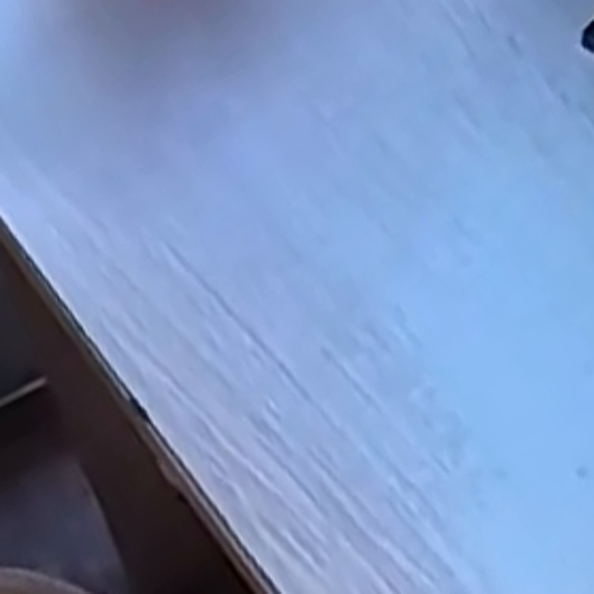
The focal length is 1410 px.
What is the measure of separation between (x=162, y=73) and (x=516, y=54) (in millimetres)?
142

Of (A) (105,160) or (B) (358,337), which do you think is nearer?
(B) (358,337)

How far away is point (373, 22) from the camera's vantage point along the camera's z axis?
567 millimetres

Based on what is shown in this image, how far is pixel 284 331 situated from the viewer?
18.92 inches

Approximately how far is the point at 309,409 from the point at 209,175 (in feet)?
0.357

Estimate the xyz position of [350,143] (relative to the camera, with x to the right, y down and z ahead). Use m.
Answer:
(0.020, -0.058, 0.528)

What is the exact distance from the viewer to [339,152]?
527 millimetres

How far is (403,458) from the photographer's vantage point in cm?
45.3

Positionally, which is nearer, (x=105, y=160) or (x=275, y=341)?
(x=275, y=341)

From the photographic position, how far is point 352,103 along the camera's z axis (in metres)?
0.540

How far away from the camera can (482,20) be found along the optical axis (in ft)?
1.837

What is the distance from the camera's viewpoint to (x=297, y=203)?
0.514 meters

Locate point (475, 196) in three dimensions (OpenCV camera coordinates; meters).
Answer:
(0.065, -0.036, 0.510)

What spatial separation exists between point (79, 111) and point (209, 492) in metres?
0.175

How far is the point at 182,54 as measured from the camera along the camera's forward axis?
0.575 meters

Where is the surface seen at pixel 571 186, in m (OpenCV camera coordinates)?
(0.101, -0.040, 0.509)

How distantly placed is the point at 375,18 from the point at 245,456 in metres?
0.204

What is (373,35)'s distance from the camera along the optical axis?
0.564 meters

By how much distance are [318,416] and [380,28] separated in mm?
181

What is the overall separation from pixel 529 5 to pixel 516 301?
0.494 ft
